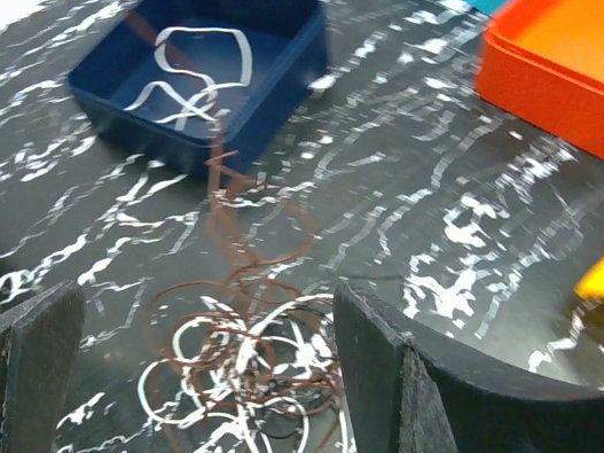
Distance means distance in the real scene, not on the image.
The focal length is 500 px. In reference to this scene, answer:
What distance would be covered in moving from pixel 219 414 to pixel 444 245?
0.195 m

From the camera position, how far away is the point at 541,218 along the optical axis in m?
0.376

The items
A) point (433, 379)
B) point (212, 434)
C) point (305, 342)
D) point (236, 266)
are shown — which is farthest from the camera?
point (236, 266)

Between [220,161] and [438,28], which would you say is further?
[438,28]

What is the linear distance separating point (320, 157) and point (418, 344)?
1.110ft

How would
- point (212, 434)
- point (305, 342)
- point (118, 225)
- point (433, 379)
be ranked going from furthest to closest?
1. point (118, 225)
2. point (305, 342)
3. point (212, 434)
4. point (433, 379)

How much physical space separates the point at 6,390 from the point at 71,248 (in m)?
0.339

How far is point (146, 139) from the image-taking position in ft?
1.358

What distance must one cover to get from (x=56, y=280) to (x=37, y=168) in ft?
0.440

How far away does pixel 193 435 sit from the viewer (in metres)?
0.314

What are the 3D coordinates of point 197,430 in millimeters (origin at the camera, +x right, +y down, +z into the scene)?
(-68, 133, 316)

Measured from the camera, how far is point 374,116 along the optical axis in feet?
1.449

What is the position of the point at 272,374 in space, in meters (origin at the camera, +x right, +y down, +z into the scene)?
(-0.021, 0.099, 0.331)

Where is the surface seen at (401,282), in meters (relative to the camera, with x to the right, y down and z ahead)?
(0.068, 0.039, 0.359)

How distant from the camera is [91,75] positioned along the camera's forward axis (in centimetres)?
45.2

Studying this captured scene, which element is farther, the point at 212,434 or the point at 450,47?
the point at 450,47

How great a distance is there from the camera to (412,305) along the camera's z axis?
349 mm

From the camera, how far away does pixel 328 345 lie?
0.339m

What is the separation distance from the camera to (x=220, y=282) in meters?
0.371

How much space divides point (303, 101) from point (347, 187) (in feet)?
0.346

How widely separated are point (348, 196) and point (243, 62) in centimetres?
19.1

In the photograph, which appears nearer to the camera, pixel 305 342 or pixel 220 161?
pixel 305 342

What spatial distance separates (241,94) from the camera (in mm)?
468
